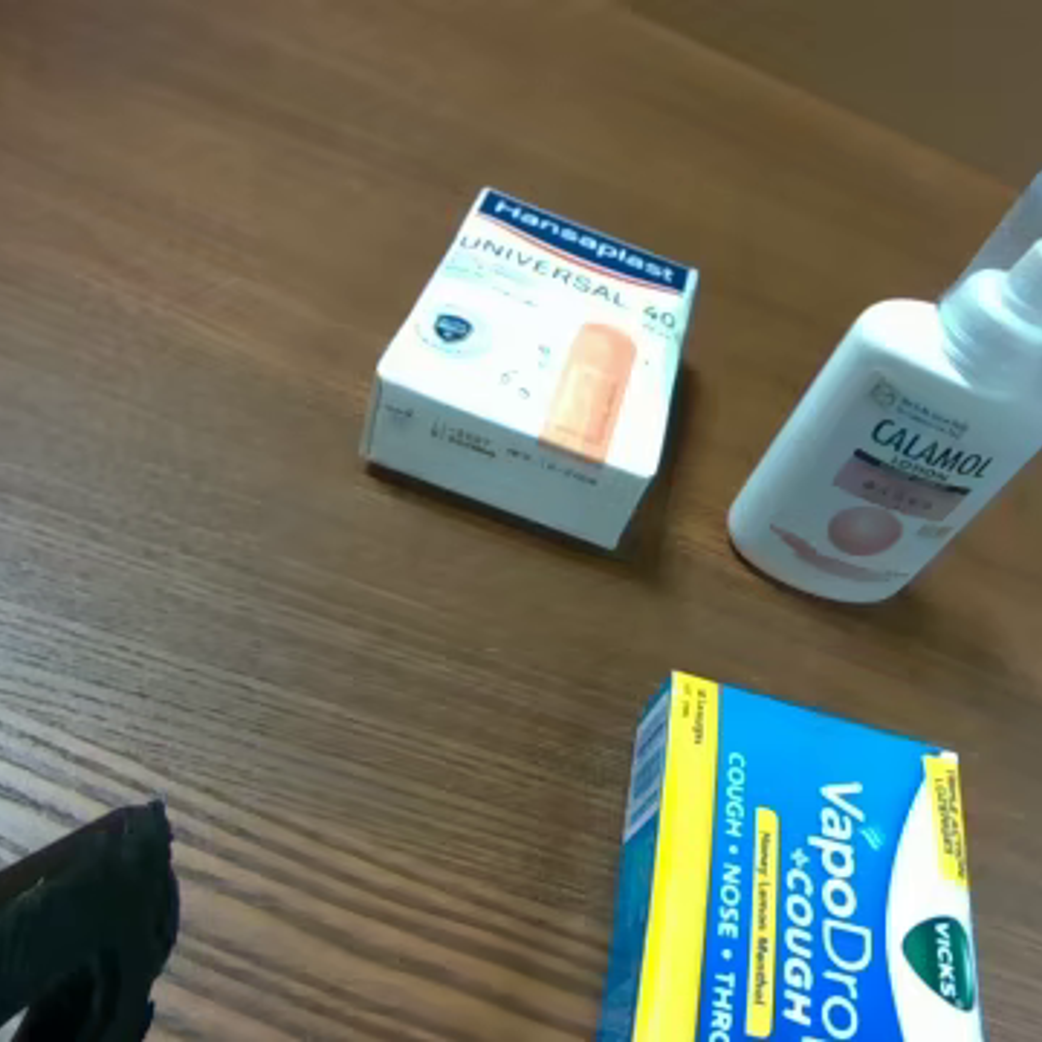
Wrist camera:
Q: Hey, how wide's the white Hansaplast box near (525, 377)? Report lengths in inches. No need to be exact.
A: I'd say 3 inches.
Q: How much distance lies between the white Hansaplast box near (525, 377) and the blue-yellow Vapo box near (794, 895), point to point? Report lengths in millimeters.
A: Best guess: 150 millimeters.
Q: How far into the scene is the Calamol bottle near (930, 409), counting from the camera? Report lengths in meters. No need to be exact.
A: Close to 0.24 meters.
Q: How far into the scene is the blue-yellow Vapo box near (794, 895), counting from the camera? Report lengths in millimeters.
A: That's 203 millimeters.
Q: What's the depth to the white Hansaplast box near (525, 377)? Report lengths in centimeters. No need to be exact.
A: It's roughly 26 centimeters from the lens.
